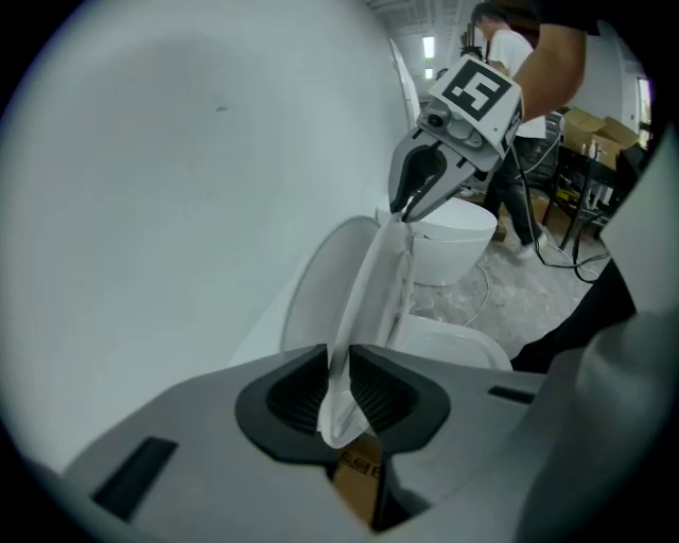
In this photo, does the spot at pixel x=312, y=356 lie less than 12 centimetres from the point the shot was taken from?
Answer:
yes
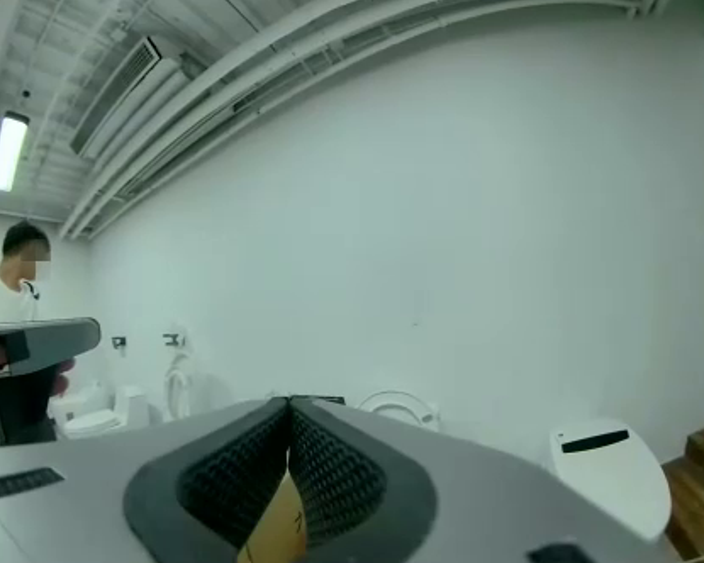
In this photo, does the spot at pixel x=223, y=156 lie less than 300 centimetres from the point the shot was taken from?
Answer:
yes
